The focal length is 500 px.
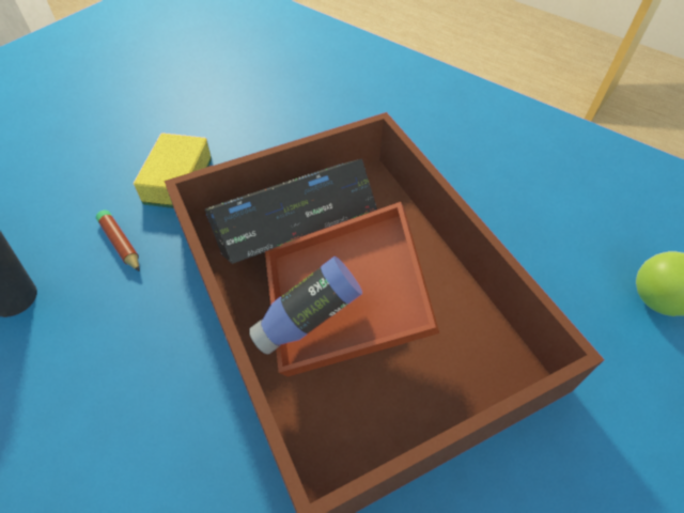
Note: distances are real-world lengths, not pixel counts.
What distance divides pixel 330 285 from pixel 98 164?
1.493 feet

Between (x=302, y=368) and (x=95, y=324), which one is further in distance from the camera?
(x=95, y=324)

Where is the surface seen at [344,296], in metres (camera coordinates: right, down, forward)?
(0.002, 0.036, 0.441)

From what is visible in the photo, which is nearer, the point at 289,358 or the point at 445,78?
the point at 289,358

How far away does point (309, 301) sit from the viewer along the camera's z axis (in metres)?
0.441

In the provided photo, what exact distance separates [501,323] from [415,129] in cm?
34.4

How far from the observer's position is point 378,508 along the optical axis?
0.444 meters

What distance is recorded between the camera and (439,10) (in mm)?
2618

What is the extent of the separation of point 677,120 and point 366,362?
2.201 meters

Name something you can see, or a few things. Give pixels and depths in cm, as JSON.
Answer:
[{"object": "bottle", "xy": [306, 306], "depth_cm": 44.1}, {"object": "box", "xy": [291, 211], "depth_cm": 52.7}, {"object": "tray", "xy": [379, 278], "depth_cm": 48.7}, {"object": "marker", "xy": [118, 238], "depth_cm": 59.9}]

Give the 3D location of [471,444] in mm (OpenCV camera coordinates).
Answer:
(120, 173, 459)

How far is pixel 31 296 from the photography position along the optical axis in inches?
22.03

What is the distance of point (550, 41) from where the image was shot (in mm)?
2452

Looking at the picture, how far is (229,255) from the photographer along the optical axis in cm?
51.0

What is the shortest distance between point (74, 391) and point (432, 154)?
1.780 ft

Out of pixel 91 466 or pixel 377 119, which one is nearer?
pixel 91 466

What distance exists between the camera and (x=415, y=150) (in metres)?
0.620

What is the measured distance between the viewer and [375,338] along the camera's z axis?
463mm
